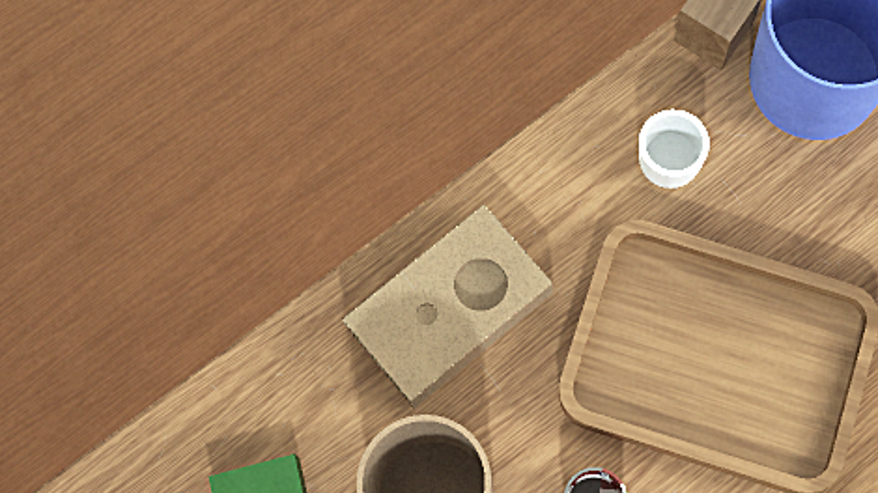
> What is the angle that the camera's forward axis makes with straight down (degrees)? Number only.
14
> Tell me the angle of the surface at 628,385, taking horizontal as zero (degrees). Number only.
0
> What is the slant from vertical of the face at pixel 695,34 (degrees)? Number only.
0
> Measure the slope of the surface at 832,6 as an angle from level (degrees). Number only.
88
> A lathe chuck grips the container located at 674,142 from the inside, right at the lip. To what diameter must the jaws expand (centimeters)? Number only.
3
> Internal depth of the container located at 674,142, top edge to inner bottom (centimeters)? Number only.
3
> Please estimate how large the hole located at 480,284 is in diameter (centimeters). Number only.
3
